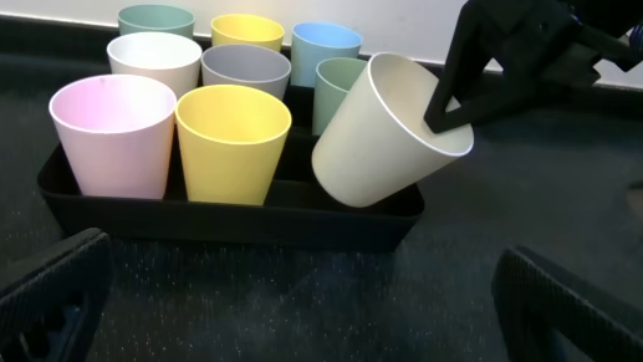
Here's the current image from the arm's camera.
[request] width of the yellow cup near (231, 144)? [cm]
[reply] 6.3 cm
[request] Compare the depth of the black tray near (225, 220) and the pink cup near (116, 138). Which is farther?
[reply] The black tray
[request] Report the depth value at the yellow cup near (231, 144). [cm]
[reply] 23.3 cm
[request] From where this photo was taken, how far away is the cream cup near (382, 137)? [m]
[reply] 0.221 m
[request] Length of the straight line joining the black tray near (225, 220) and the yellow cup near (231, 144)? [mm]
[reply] 60 mm
